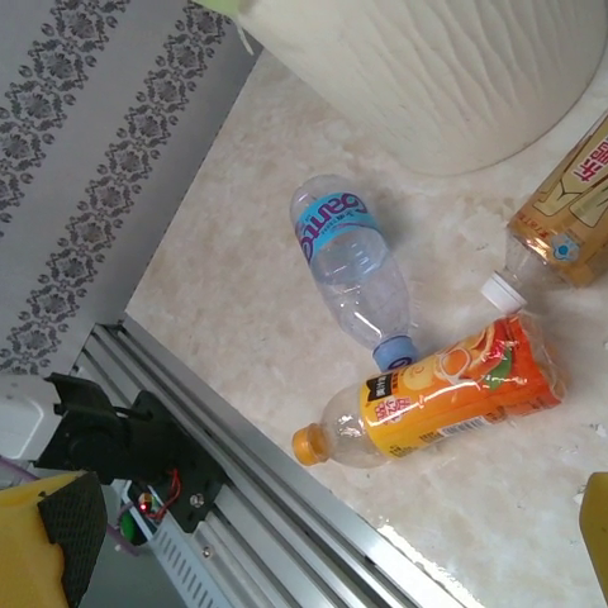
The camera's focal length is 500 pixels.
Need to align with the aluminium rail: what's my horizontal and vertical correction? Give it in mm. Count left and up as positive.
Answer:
(55, -284)
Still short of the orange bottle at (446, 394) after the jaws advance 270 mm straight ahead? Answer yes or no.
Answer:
No.
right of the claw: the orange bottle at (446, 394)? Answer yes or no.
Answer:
Yes.
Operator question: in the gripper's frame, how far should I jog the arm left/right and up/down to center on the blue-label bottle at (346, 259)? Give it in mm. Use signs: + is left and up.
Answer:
(-6, -67)
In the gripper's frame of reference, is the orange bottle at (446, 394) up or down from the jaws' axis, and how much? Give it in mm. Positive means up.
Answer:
-114
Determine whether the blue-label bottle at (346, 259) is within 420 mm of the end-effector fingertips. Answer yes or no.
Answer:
Yes.
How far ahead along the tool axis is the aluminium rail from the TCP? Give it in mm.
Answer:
260
